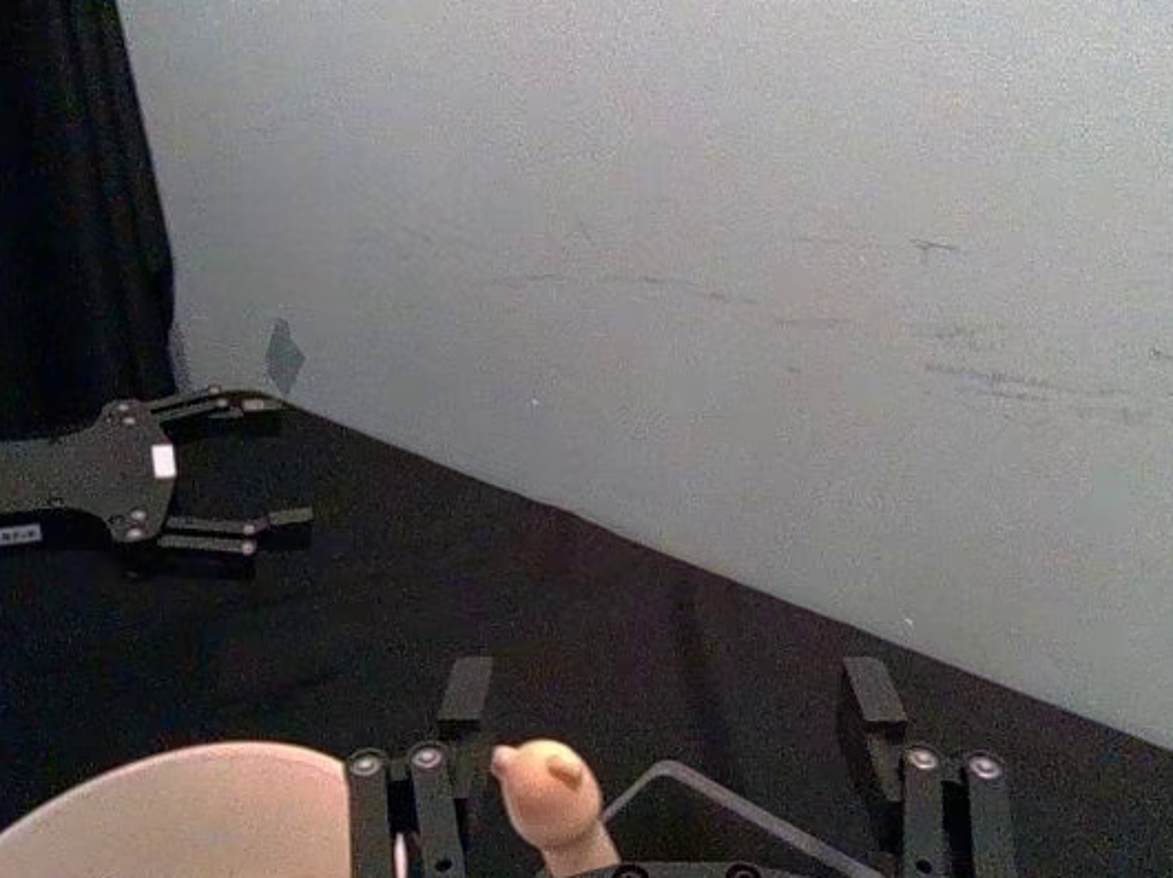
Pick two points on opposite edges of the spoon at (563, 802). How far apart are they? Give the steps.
Real span ≈ 1.9 cm
Edge pixels: (510, 820), (600, 790)
Apparent span = √((600 - 510)² + (820 - 790)²) = 95 px
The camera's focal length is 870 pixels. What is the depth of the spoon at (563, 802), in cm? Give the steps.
Distance = focal length × real span / apparent span = 870 × 1.9 / 95 = 17.4 cm
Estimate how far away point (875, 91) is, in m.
0.420
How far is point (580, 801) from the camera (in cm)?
17.0
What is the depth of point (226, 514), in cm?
64.1
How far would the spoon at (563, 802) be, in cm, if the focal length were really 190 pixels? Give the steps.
Distance = focal length × real span / apparent span = 190 × 1.9 / 95 = 3.8 cm
